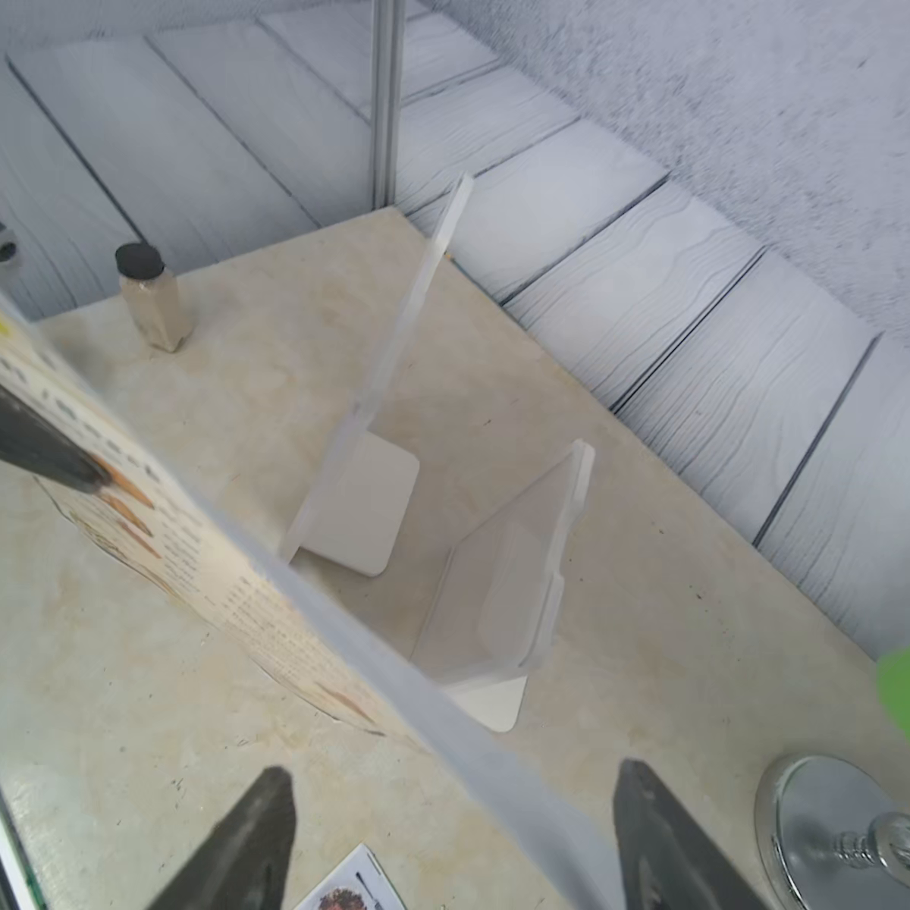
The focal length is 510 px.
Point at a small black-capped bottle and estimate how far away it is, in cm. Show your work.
Pixel: (151, 304)
Opposite edges: (127, 307), (177, 285)
Apparent span = √((177 - 127)² + (307 - 285)²) = 55 px
Physical span ≈ 6.0 cm
Depth = focal length · physical span / apparent span = 510 · 6.0 / 55 = 55.6 cm
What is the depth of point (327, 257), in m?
0.692
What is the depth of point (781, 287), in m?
0.497
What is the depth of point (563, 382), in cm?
67.3
